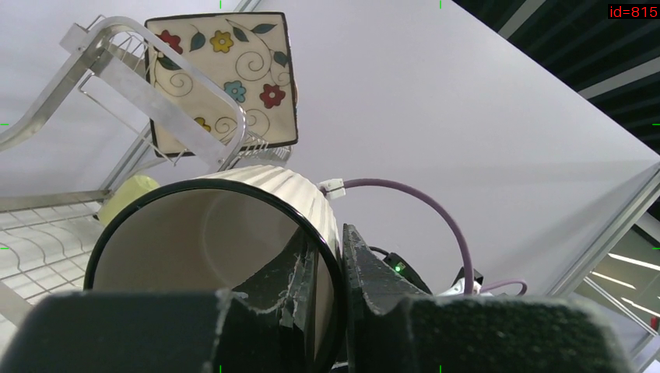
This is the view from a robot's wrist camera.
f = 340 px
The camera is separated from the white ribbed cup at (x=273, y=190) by 11.8 cm.
